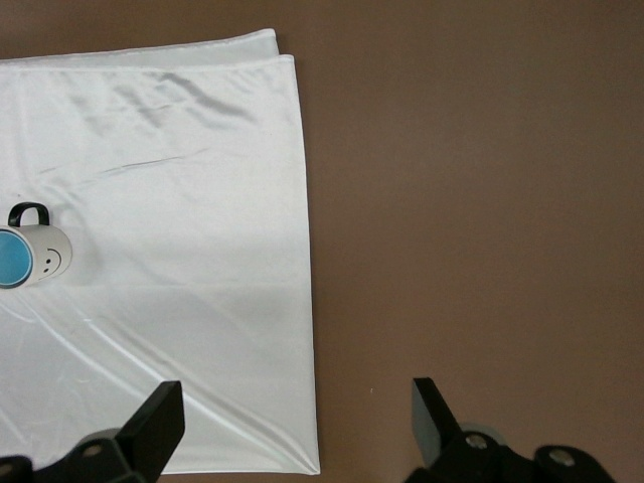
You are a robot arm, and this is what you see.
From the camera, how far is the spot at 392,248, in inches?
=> 24.0 inches.
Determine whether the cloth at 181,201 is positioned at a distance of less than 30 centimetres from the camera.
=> Nope.
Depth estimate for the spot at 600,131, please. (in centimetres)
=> 57.2 centimetres.
